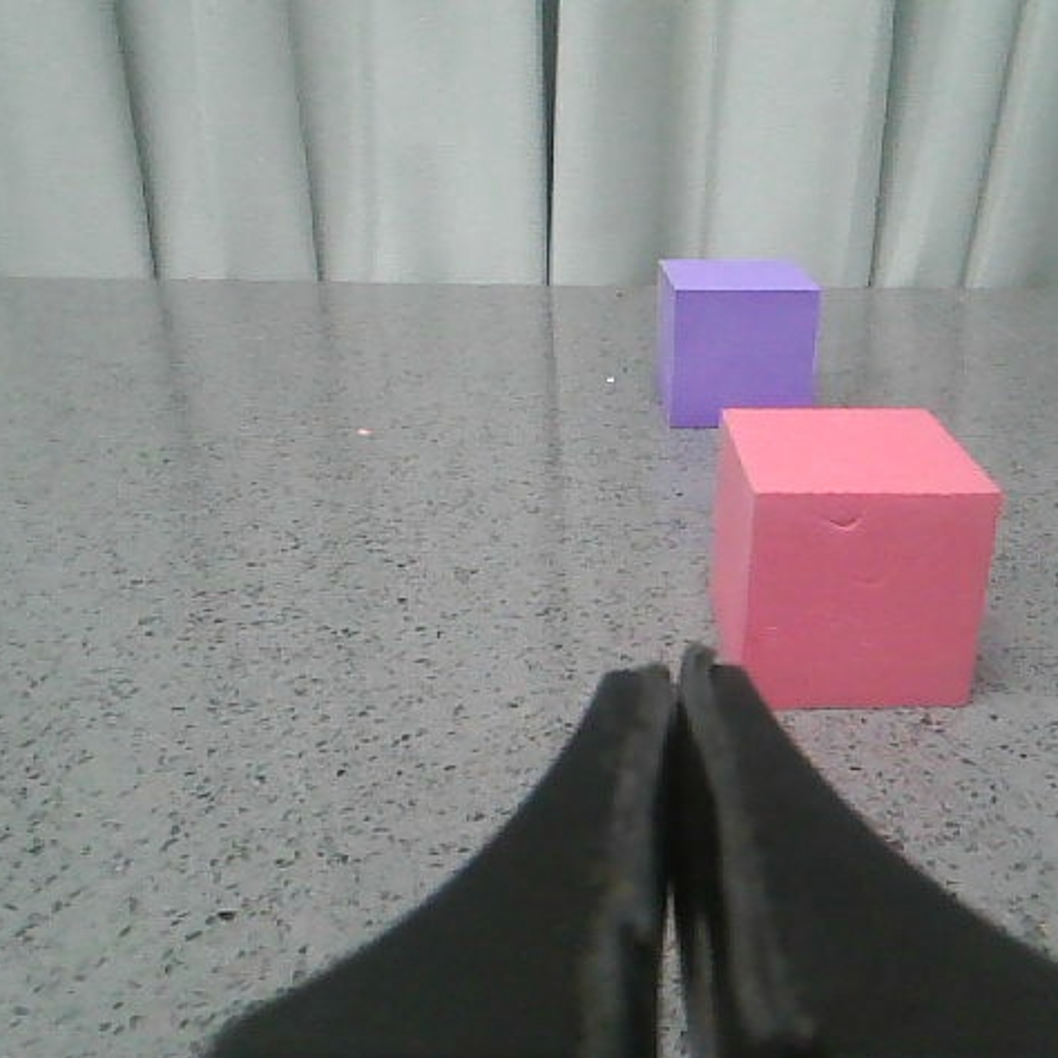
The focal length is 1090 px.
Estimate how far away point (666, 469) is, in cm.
42.1
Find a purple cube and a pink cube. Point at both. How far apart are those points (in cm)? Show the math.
Purple cube: pixel (737, 318), depth ≈ 44.5 cm
Pink cube: pixel (855, 514), depth ≈ 25.4 cm
Difference across the image ≈ 7.7 cm
Depth difference = 44.5 - 25.4 = 19.1 cm
Straight-line distance = sqrt(difference across the image^2 + depth difference^2) = sqrt(7.7^2 + 19.1^2) = 20.6 cm
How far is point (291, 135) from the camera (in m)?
0.659
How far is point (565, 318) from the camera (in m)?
0.632
